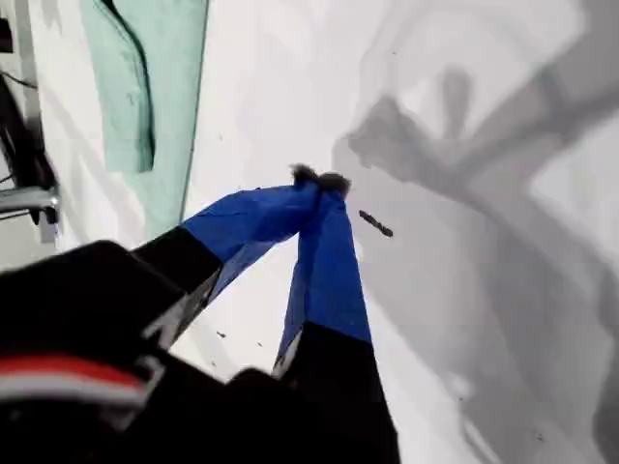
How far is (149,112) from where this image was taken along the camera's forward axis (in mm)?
299

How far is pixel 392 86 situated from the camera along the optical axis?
15.8 centimetres

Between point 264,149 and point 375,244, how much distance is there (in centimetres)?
7.3

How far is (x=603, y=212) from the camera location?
122mm

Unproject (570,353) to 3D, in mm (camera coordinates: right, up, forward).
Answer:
(77, -36, 141)

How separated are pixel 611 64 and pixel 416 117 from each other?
56 mm

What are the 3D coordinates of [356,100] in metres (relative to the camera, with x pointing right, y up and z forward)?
(0.018, 0.047, 0.170)

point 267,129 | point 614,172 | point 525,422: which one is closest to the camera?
point 614,172

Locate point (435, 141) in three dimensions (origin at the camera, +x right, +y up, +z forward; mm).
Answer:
(41, 29, 152)

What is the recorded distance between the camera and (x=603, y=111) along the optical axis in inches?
4.51

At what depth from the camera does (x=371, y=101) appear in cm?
16.5

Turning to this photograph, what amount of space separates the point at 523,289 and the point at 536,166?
38 mm

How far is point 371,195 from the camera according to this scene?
178mm

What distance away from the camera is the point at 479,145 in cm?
14.1

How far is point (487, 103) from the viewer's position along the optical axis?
135 mm

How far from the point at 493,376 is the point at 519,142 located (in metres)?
0.080

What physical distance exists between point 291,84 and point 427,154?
0.069 metres

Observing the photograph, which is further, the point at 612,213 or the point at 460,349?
the point at 460,349

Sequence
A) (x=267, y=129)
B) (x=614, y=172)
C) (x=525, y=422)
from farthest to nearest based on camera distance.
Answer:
(x=267, y=129) > (x=525, y=422) > (x=614, y=172)

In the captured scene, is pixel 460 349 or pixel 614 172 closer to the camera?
pixel 614 172

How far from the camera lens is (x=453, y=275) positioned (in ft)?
0.532

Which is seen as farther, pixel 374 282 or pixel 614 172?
pixel 374 282

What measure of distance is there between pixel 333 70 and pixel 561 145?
84mm
